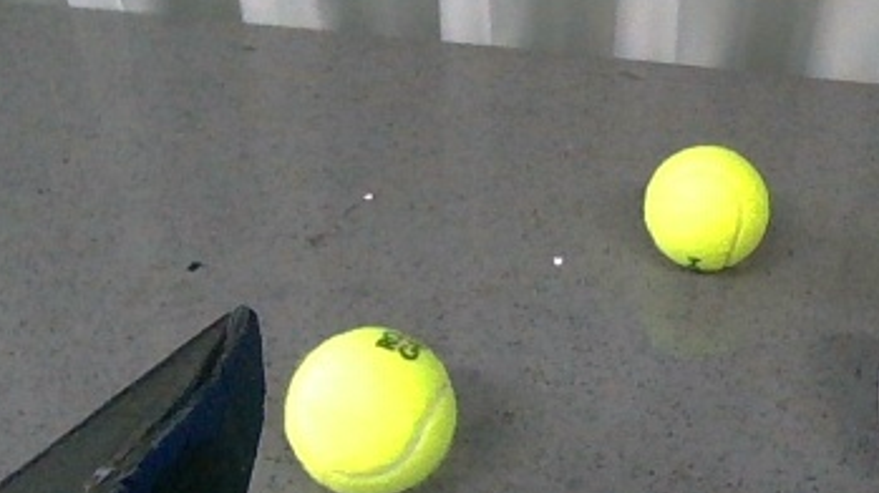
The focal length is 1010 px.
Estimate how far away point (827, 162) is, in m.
0.648
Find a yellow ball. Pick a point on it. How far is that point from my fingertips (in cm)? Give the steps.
Where the fingertips would meet: pixel (661, 354), depth ≈ 10.2 cm
Yellow ball: pixel (368, 406), depth ≈ 37.3 cm
Forward = object depth - fingertip depth = 37.3 - 10.2 = 27.1 cm
Right of the fingertips ≈ -8.4 cm
Down from the fingertips ≈ 7.6 cm
Total distance = sqrt(forward^2 + right^2 + down^2) = sqrt(27.1^2 + (-8.4)^2 + 7.6^2) = 29.4 cm
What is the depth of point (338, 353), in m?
0.384
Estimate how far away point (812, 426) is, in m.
0.452
